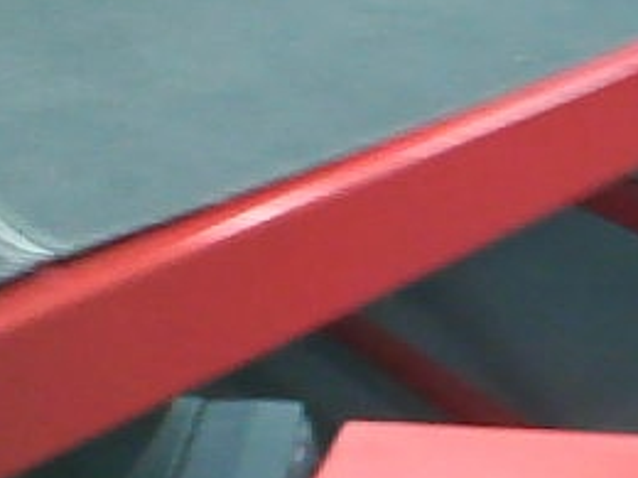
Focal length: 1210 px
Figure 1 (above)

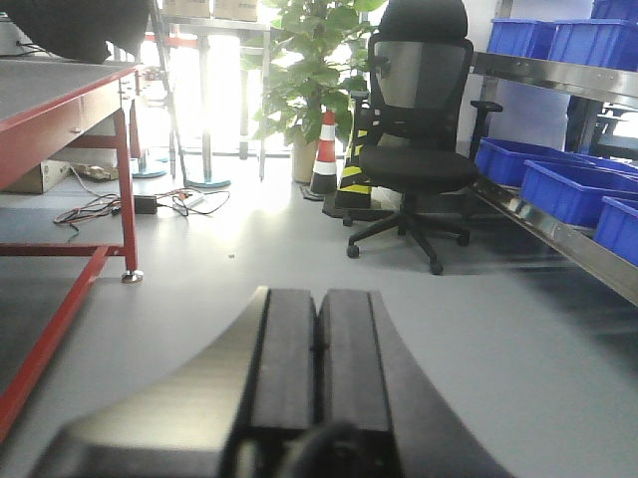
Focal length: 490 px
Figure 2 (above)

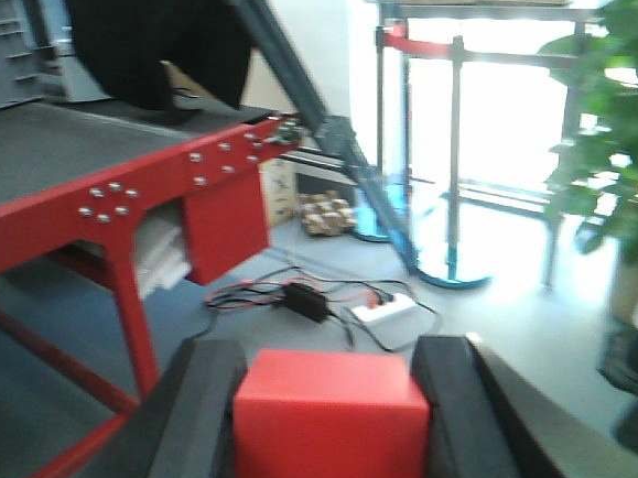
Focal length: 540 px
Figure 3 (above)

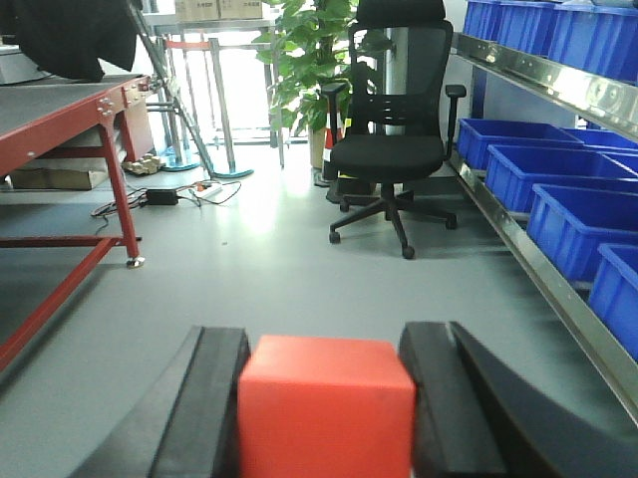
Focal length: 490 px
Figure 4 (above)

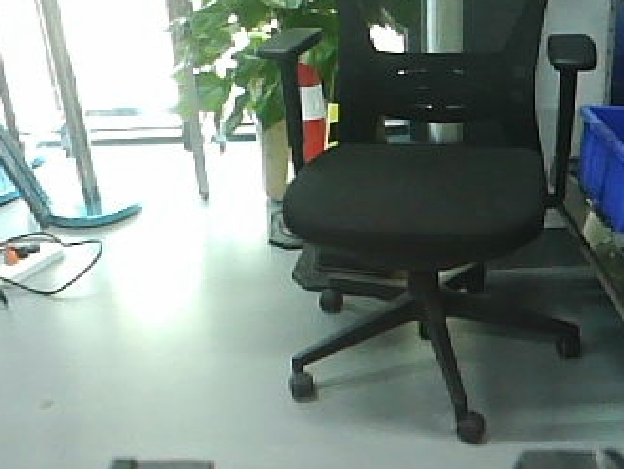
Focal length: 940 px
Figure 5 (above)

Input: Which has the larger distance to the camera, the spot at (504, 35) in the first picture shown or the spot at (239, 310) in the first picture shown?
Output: The spot at (504, 35) in the first picture shown
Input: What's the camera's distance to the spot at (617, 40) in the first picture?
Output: About 950 millimeters
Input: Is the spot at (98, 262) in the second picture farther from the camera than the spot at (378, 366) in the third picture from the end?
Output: Yes
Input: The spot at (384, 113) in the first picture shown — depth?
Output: About 868 millimeters
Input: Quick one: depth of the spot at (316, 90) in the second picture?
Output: About 2899 millimeters
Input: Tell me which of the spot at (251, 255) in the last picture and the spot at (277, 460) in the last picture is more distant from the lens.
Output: The spot at (251, 255) in the last picture
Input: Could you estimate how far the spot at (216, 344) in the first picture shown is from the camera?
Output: About 777 millimeters
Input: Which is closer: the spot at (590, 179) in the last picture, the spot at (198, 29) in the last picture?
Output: The spot at (590, 179) in the last picture
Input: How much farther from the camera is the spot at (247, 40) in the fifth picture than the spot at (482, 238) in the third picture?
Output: 469 millimeters
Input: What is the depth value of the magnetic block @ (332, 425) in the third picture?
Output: About 90 millimeters
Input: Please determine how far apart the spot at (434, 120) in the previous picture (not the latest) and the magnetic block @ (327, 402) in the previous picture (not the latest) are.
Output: About 2378 millimeters
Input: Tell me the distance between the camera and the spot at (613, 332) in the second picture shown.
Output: About 1750 millimeters
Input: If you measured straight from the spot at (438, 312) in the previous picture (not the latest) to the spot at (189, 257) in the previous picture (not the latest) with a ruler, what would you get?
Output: About 1139 millimeters
